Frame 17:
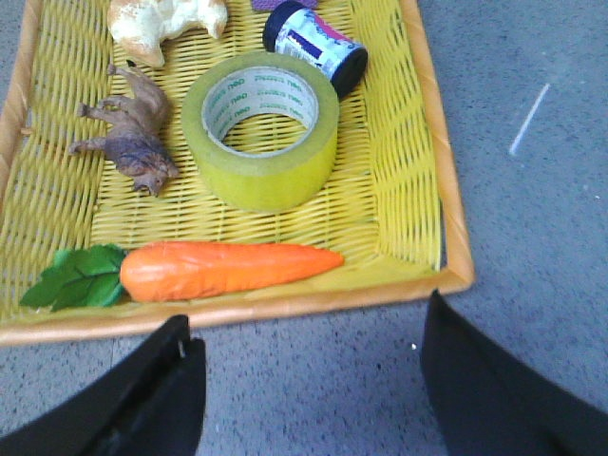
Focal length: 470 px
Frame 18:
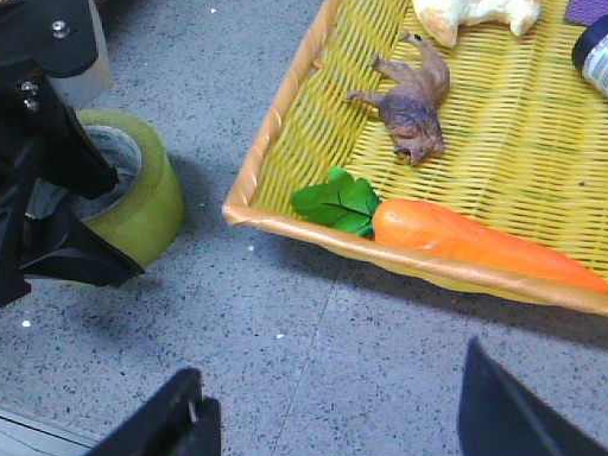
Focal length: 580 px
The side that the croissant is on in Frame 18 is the right.
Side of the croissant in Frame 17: left.
